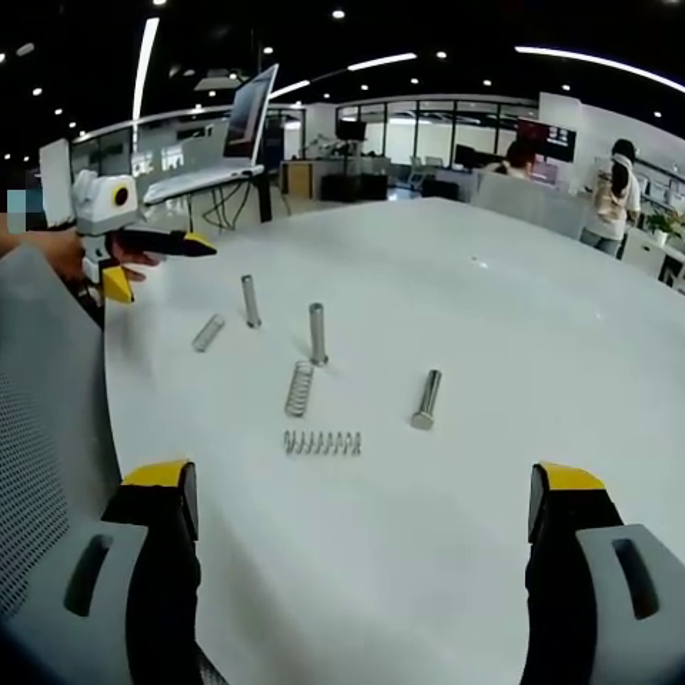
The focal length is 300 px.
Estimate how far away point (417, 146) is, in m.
4.98
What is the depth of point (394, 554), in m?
0.14
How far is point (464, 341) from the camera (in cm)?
30.8
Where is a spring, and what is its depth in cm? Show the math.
Location: (323, 443)
Edges: (284, 443), (360, 443)
Apparent size = 360 − 284 = 76 px
Real size ≈ 5.4 cm
Distance = focal length × real size / apparent size = 300 × 5.4 / 76 = 21.3 cm
